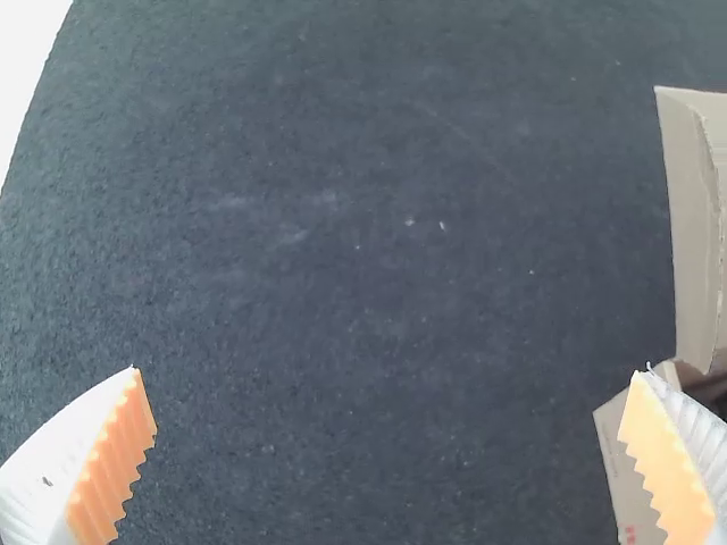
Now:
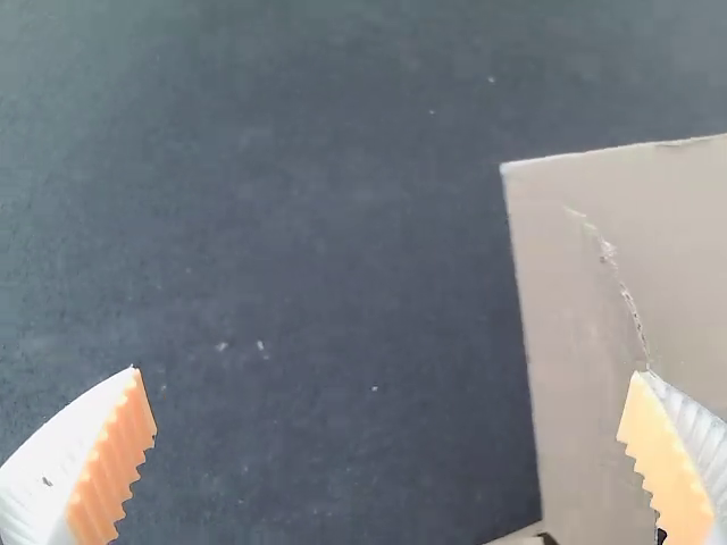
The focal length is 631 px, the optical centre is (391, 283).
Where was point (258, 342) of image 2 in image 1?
[440, 222]
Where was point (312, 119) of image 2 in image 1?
[485, 68]
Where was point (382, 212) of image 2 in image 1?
[540, 143]
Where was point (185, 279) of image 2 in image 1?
[381, 168]
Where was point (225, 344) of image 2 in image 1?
[413, 221]
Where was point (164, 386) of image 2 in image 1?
[357, 246]
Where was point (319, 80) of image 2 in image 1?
[488, 39]
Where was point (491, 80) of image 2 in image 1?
[621, 62]
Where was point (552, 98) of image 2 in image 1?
[668, 83]
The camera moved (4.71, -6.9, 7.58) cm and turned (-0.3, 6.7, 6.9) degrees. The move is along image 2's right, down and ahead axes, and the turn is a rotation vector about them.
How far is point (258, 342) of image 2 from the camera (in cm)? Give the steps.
Match in image 1: (440, 222)
Lens distortion: small
Corrected for the turn = (440, 222) rotated by (0.3, -6.7, -6.9) degrees = (358, 218)
Shift in y = 218 − 342 = -124 px
Pixels from centre = 218 − 283 = -65 px
Depth = (focal length × move down − pixels from centre × move ahead) / shift = (631 × (-6.9) − (-65) × 7.58) / (-124) = (-4353.9 − (-492.7)) / (-124) = -3861.2 / (-124) = 31.1 cm
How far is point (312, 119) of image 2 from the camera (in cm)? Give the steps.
Match in image 1: (485, 68)
Lens distortion: too large to triangulate
Depth by eye ≈ 37.9 cm
